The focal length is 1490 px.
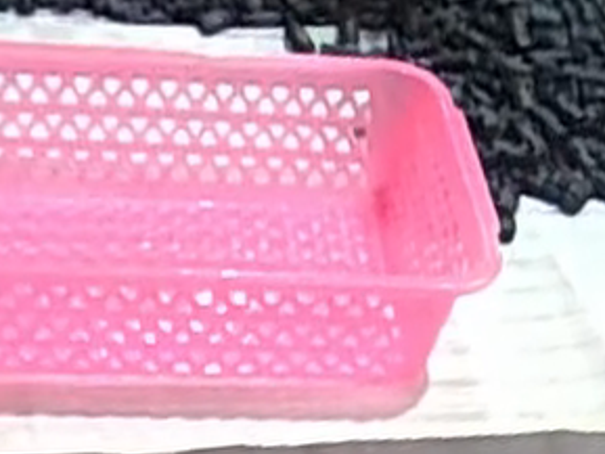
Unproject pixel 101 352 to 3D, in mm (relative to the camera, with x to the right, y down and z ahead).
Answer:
(-89, 56, 662)

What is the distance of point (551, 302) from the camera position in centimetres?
75.9

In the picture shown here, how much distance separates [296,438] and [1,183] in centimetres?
25.3

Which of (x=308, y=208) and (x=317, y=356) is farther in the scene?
(x=308, y=208)

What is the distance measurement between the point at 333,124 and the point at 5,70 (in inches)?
6.94

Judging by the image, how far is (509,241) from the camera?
0.804 meters

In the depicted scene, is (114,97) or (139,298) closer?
(139,298)

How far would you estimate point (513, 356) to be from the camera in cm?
72.1

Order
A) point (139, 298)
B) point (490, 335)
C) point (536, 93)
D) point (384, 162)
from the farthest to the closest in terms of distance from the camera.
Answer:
point (536, 93) > point (384, 162) > point (490, 335) > point (139, 298)

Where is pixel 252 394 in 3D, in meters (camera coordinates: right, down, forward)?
(-0.023, 0.077, 0.683)

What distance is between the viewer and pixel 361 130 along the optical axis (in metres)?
0.813

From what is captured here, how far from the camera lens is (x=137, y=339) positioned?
65.6 centimetres

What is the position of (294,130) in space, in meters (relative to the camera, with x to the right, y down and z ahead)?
(-0.004, -0.052, 0.815)

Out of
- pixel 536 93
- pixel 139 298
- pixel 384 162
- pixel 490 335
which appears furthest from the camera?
pixel 536 93

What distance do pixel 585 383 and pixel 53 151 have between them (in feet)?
1.031

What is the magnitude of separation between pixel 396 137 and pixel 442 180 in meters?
0.051

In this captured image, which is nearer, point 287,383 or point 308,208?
point 287,383

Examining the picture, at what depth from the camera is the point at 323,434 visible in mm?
661

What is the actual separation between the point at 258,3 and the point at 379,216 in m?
0.256

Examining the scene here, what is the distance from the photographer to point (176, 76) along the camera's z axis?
0.799m

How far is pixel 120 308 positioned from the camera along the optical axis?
0.639 metres

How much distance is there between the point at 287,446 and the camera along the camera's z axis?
2.111ft

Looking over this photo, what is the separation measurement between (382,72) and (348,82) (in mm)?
20
